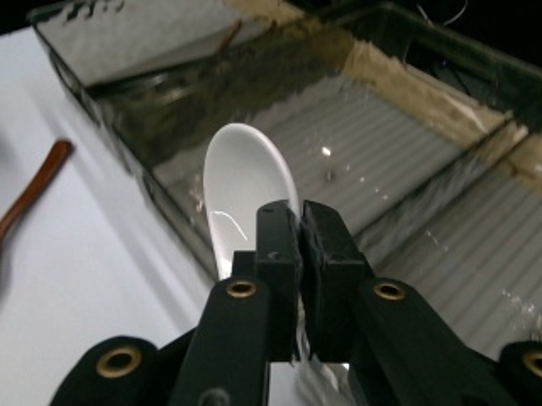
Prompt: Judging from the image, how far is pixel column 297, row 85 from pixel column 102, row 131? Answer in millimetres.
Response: Approx. 169 millimetres

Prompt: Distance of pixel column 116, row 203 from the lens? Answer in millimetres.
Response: Approx. 279 millimetres

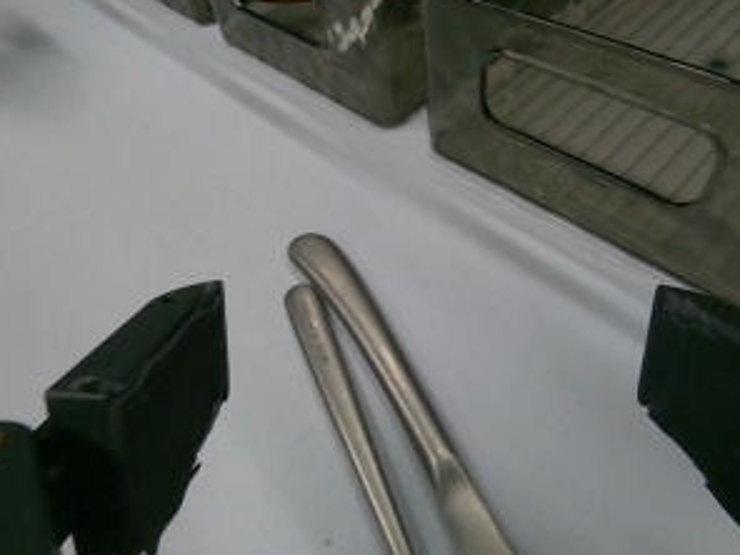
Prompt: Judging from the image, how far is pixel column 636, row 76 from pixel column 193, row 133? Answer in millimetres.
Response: Approx. 210 millimetres

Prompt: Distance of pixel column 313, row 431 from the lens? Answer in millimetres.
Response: Approx. 174 millimetres

